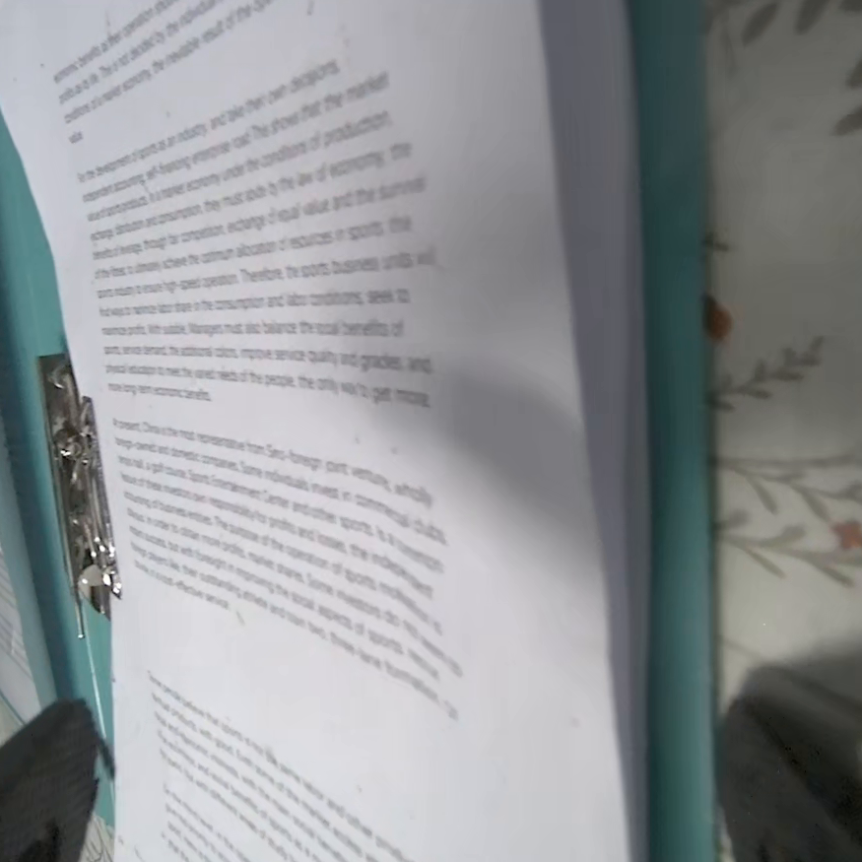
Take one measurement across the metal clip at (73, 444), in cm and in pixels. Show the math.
Real span ≈ 8.8 cm
Edge pixels: (59, 354), (99, 610)
Span in the image = √((99 − 59)² + (610 − 354)²) = 259 px
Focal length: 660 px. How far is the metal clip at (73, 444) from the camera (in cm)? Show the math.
Depth = focal length × real span ÷ span in the image = 660 × 8.8 ÷ 259 = 22.4 cm
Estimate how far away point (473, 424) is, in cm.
11.3
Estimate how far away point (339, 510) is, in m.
0.139
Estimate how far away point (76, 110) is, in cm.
19.0
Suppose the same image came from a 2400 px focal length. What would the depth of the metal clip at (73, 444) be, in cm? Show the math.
Depth = focal length × real span ÷ span in the image = 2400 × 8.8 ÷ 259 = 81.5 cm
